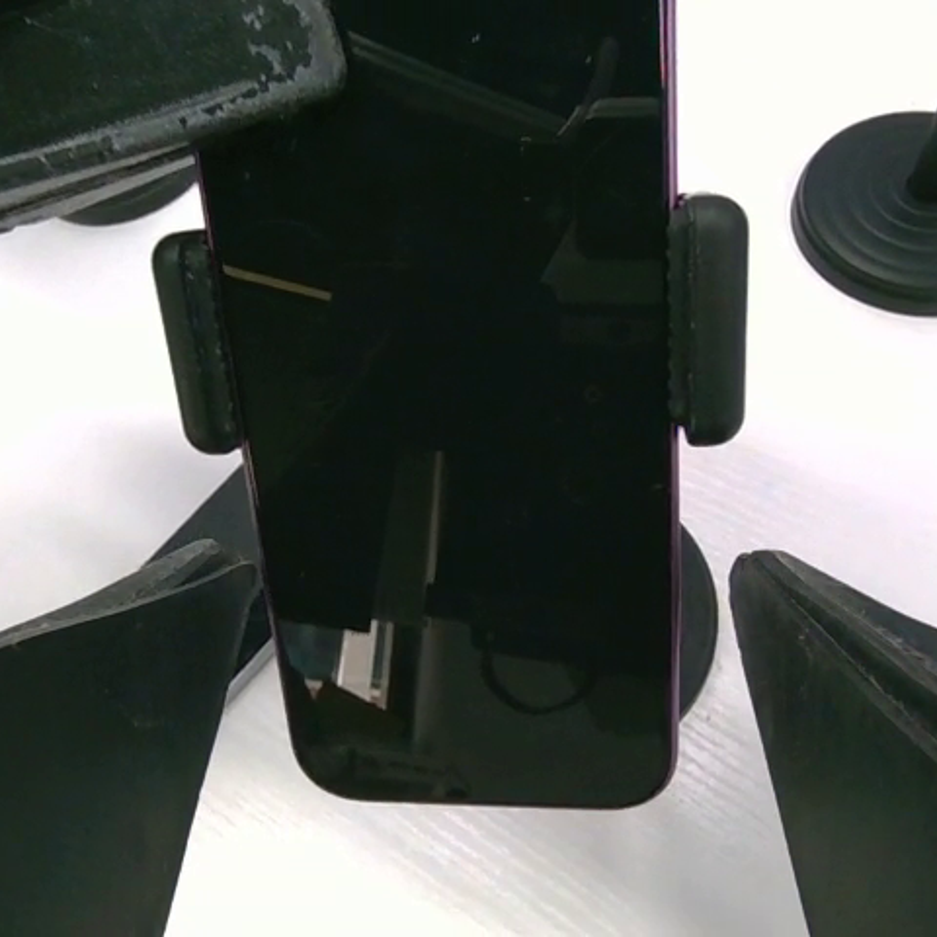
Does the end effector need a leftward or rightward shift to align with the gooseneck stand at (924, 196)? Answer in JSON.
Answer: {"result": "right"}
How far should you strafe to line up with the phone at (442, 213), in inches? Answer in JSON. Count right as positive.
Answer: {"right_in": -0.2}
